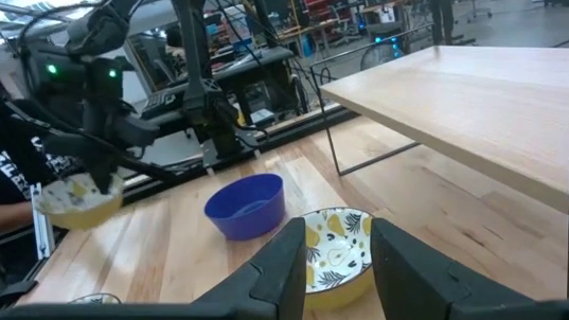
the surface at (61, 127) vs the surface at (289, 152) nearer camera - the surface at (61, 127)
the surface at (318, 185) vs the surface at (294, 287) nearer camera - the surface at (294, 287)
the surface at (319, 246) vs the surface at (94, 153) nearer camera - the surface at (319, 246)
